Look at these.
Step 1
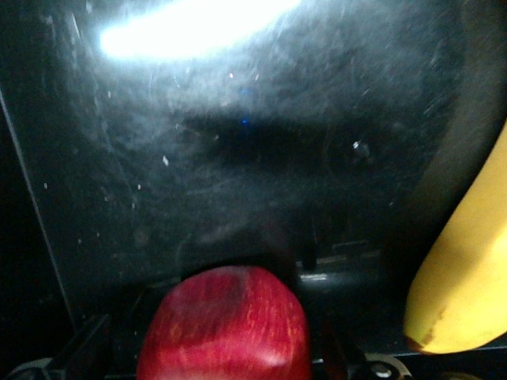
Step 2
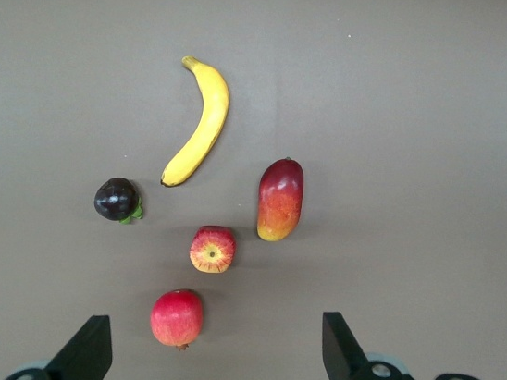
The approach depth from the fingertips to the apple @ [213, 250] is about 32.7 centimeters.
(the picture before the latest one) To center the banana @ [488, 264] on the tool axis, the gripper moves 10.1 centimeters to the right and 3.6 centimeters up.
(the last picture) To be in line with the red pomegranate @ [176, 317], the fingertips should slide 8.3 centimeters to the left.
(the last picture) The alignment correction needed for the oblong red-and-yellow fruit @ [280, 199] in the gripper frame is 6.3 centimeters to the right and 1.5 centimeters up.
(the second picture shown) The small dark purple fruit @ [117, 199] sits 37.5 centimeters from the gripper's fingertips.
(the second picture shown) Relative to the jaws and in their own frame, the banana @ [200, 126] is 4.9 centimeters to the left, 11.7 centimeters up and 35.8 centimeters forward.
